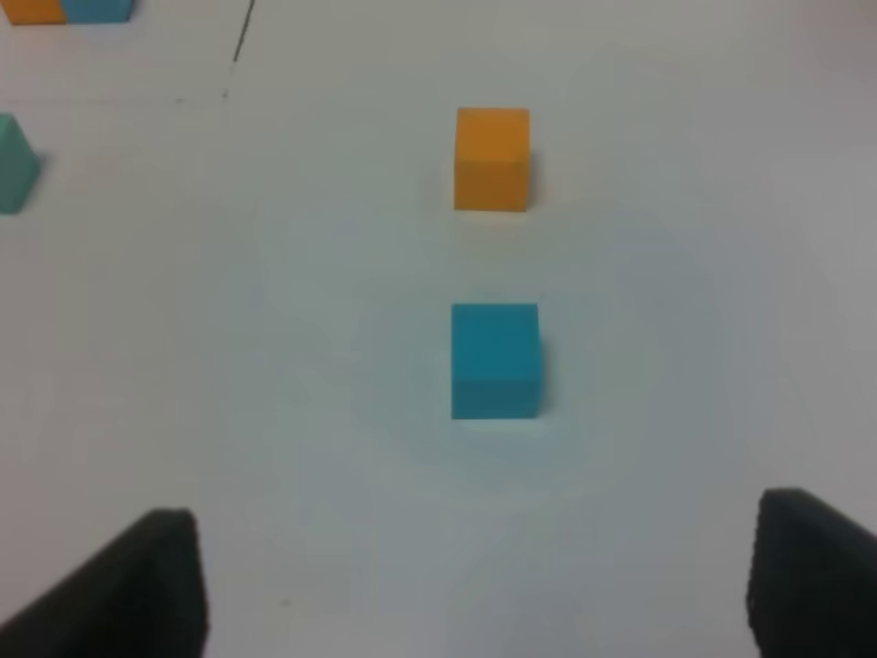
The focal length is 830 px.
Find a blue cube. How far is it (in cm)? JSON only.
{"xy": [496, 359], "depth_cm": 36.7}
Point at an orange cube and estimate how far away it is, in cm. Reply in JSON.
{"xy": [493, 156], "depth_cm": 44.2}
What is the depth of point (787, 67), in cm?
54.6
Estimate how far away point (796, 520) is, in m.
0.108
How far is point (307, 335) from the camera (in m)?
0.420
